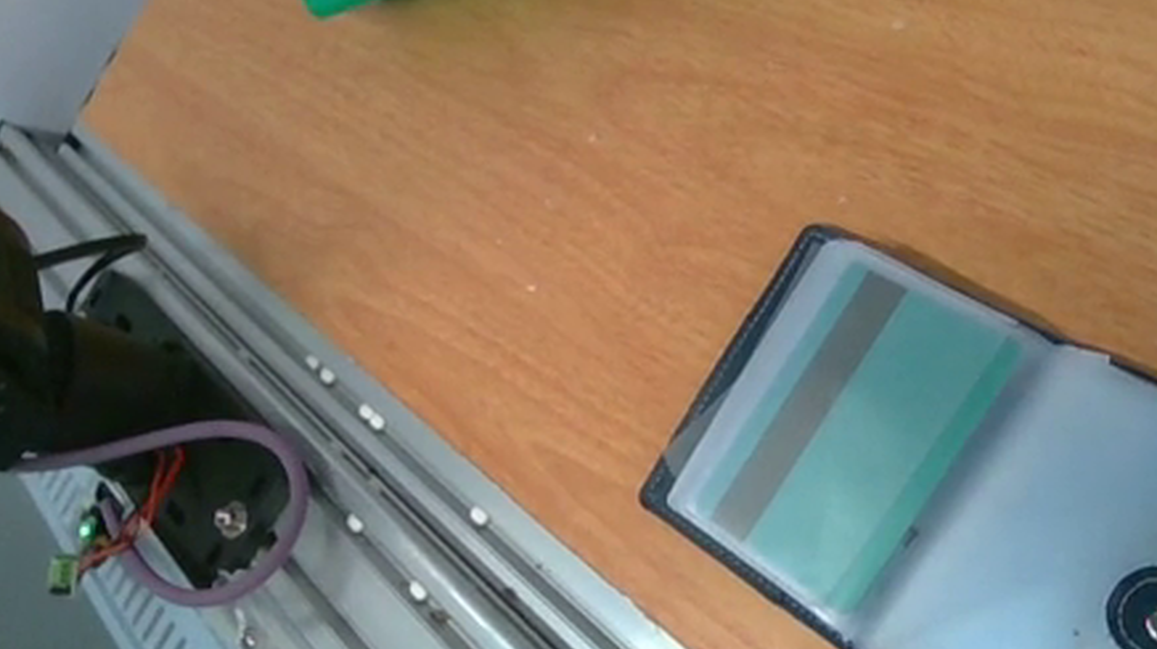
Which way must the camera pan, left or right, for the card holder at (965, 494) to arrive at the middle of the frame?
right
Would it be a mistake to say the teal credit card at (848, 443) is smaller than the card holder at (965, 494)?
no
